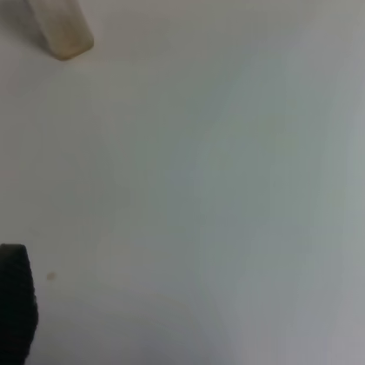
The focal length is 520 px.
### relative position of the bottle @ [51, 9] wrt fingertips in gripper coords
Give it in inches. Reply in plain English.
6.7 in left, 0.7 in up and 15.1 in forward, relative to the hand.

